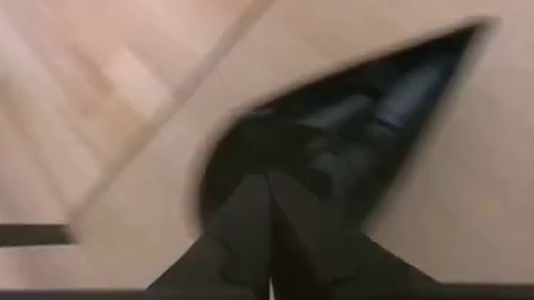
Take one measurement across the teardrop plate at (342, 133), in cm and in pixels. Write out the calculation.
Physical span ≈ 4.2 cm
Edge pixels: (324, 77), (372, 207)
Span in the image = √((372 − 324)² + (207 − 77)²) = 139 px
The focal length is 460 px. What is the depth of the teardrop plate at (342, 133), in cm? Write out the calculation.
Distance = focal length × physical span / span in the image = 460 × 4.2 / 139 = 13.9 cm
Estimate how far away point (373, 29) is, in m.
0.166
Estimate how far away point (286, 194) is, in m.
0.091
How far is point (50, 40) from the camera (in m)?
0.298
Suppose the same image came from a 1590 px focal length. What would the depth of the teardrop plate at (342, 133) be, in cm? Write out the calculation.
Distance = focal length × physical span / span in the image = 1590 × 4.2 / 139 = 48.0 cm
